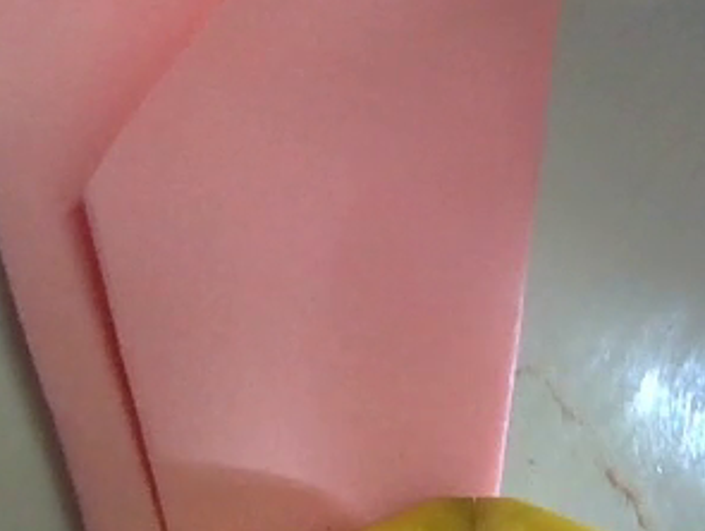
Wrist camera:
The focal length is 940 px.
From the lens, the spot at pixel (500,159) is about 3.9 in away.
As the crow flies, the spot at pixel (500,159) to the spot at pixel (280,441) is 1.5 in.
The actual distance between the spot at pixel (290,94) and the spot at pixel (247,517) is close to 1.4 in.
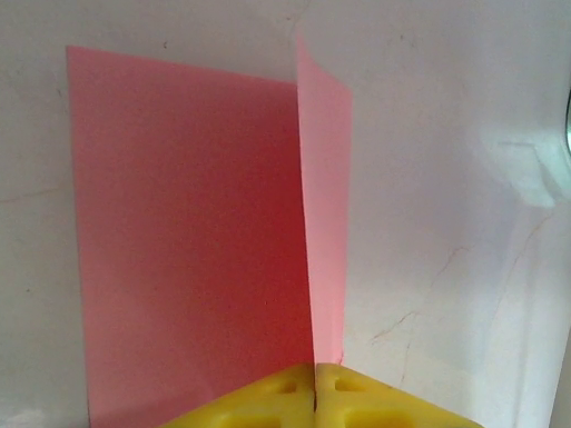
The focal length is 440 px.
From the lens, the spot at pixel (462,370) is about 11.1 in away.
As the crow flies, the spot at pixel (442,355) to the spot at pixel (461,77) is 6.3 in.
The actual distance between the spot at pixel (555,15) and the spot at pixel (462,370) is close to 10.6 in.
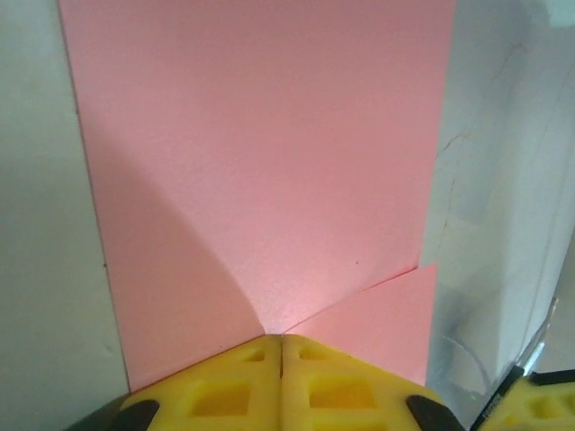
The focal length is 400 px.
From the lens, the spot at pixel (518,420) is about 6.2 in away.
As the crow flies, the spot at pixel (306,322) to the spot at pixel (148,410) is 1.9 in.
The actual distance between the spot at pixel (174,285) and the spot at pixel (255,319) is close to 1.0 in.
